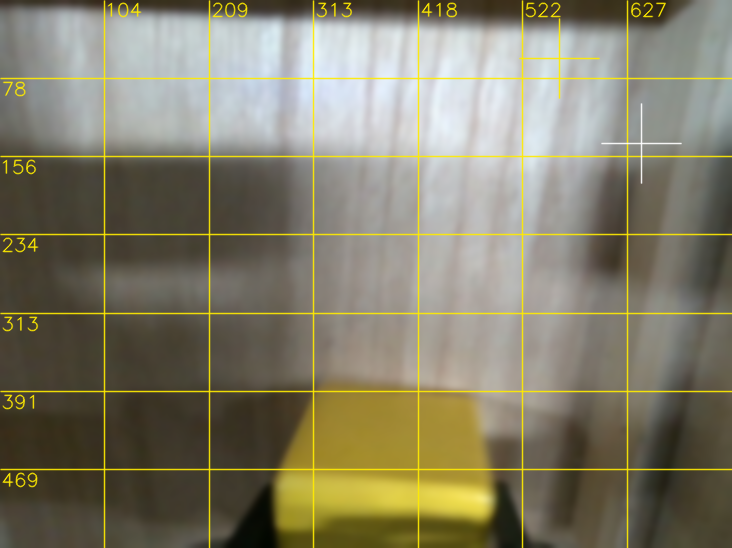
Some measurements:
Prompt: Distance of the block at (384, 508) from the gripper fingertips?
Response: 5.3 centimetres.

